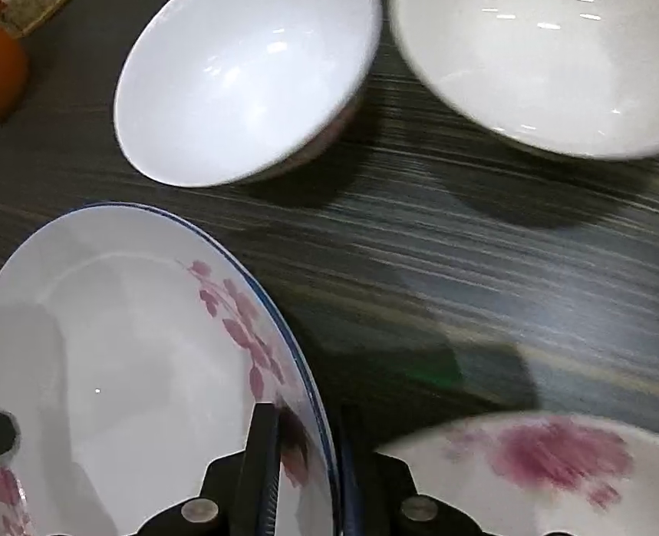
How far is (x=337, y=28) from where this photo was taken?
0.168 meters

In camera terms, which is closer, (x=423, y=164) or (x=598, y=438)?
(x=598, y=438)

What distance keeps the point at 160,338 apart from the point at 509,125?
12.7cm

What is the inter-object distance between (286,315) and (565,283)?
106 millimetres

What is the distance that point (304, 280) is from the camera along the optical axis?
185 millimetres

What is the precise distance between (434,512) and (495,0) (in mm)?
168

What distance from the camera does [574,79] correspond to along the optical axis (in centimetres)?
14.8

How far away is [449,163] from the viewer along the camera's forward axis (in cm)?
17.5

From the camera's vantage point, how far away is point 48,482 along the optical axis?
0.152m

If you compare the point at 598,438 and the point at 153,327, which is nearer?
the point at 598,438

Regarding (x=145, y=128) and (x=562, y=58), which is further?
(x=145, y=128)

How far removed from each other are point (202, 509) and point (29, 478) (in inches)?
5.42

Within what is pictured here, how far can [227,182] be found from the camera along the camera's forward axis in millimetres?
147

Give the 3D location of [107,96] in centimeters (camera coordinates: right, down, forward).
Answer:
(-13.5, -10.7, 25.5)

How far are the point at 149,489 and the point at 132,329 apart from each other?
57 millimetres

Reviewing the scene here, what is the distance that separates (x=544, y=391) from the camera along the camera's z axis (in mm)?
147

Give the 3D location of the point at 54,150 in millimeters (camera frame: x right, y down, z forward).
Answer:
(-177, -79, 263)

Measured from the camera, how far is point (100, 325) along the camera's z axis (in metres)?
0.155

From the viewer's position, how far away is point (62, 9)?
12.20 inches

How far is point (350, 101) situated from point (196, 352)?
0.304 feet

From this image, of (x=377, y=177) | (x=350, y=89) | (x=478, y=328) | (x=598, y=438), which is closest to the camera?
(x=598, y=438)

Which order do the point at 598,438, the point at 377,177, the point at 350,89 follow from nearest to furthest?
the point at 598,438
the point at 350,89
the point at 377,177

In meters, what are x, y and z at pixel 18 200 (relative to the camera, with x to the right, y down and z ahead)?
(-0.209, -0.048, 0.269)
